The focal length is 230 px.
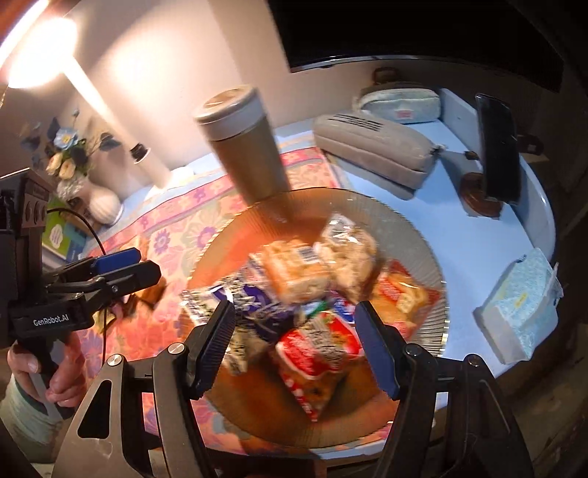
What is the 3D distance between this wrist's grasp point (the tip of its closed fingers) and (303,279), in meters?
0.077

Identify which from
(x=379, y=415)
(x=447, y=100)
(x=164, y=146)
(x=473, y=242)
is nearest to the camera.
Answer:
(x=379, y=415)

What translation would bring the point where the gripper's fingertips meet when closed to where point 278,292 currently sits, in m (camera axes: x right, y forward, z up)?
(-0.014, 0.084, -0.008)

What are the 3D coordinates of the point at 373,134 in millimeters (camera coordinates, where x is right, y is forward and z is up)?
(117, 282, 159)

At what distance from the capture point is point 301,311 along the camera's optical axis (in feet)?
0.694

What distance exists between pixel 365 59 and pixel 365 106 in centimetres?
10.8

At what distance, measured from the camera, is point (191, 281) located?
0.782ft

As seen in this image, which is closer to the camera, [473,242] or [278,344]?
[278,344]

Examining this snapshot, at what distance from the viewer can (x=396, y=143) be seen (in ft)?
0.861

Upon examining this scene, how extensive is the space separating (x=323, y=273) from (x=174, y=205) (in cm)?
34.3

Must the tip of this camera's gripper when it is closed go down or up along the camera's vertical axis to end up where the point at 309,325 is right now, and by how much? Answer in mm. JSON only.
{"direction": "down", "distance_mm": 35}

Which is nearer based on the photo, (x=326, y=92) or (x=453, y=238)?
(x=453, y=238)

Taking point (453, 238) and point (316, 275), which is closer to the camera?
point (316, 275)

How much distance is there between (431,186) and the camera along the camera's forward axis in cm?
30.7

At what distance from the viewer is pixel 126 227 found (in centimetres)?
44.4

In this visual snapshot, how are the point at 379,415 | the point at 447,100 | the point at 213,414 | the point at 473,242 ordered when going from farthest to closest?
the point at 447,100
the point at 473,242
the point at 213,414
the point at 379,415

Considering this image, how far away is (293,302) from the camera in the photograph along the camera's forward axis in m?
0.210

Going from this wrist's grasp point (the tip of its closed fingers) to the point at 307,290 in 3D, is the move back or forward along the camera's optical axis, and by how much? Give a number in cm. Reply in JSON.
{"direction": "forward", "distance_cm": 7.9}

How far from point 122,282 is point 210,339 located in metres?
0.087

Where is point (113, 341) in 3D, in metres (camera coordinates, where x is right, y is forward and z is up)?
(-0.355, 0.315, -0.191)

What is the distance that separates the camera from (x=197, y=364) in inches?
2.63

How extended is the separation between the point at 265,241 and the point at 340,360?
6.94 inches

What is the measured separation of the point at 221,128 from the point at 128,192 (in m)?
0.559

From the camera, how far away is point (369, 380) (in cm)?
19.5

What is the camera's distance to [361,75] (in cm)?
37.2

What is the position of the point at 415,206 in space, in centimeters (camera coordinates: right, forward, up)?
(18.6, 30.0, 5.8)

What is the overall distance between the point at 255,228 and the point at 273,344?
14.2 cm
